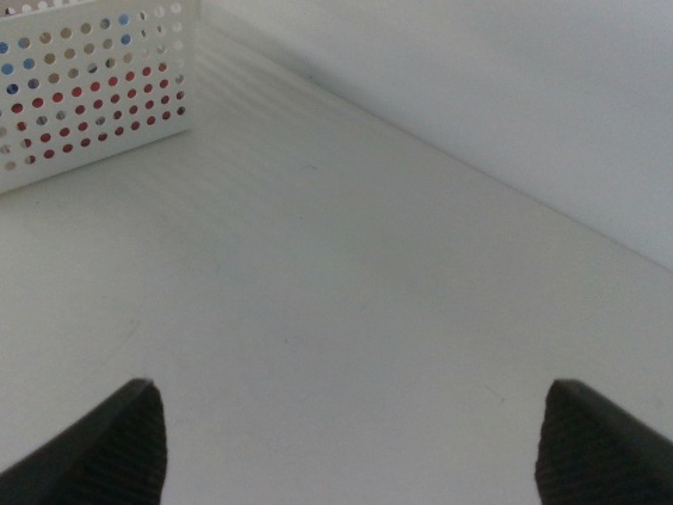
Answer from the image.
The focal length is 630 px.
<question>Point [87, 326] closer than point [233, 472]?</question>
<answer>No</answer>
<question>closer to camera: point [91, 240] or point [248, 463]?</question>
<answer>Point [248, 463]</answer>
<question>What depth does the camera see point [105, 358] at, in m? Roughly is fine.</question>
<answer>0.41 meters</answer>
